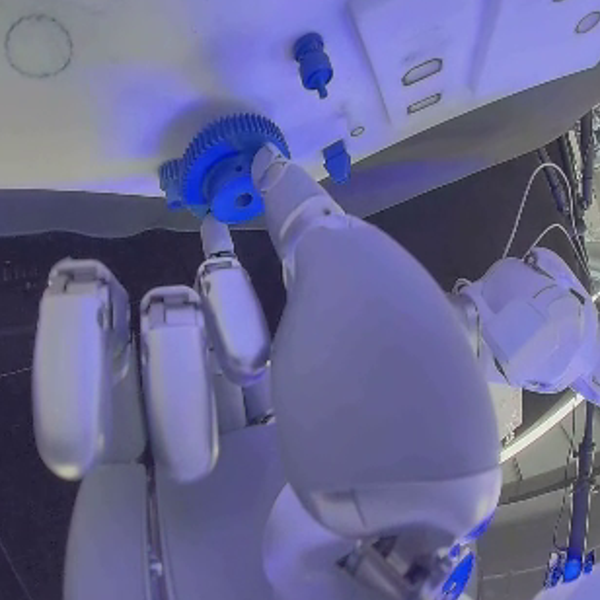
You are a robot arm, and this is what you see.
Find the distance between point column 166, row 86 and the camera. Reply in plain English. I'd estimate 8.7 cm.
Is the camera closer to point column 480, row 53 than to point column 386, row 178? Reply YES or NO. YES
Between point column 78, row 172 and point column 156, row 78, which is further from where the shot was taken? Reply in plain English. Point column 78, row 172 is the more distant one.
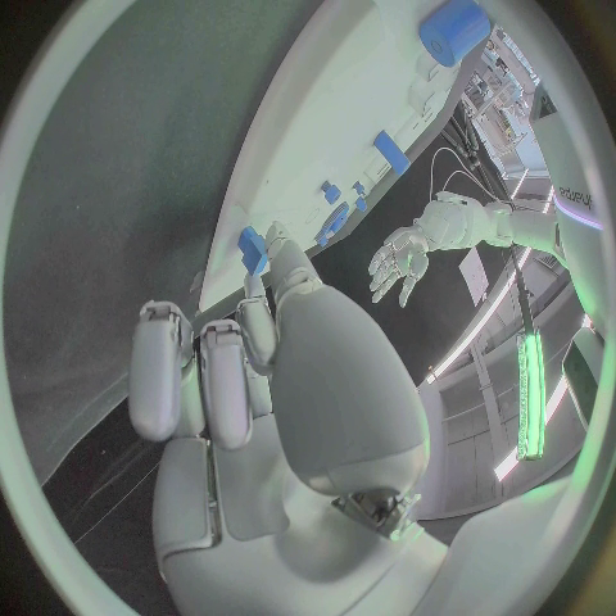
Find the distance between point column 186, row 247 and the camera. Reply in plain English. I'd estimate 9.5 cm.
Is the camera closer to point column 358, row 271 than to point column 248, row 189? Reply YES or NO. NO
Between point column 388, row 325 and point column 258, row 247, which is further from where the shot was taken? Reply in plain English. Point column 388, row 325 is the more distant one.
